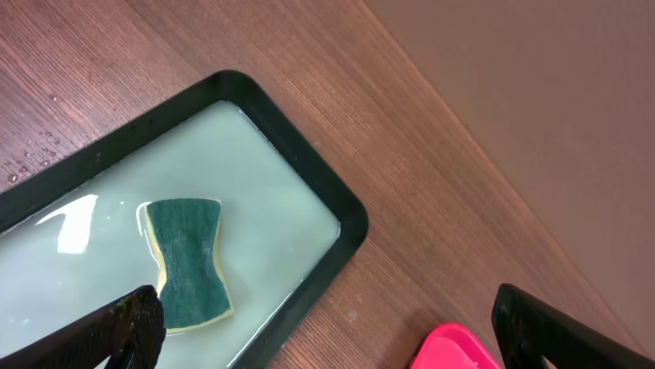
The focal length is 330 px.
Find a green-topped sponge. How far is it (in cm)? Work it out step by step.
Location: (182, 219)
Edges: (181, 199), (197, 327)
Size in the image = √((197 - 181)² + (327 - 199)²) = 129 px
True size ≈ 8.8 cm
Depth = focal length · true size / size in the image = 330 · 8.8 / 129 = 22.5 cm
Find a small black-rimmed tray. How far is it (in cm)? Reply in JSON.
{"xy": [292, 206], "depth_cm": 30.8}
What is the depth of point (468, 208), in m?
0.425
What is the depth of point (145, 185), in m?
0.257
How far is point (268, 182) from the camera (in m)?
0.304
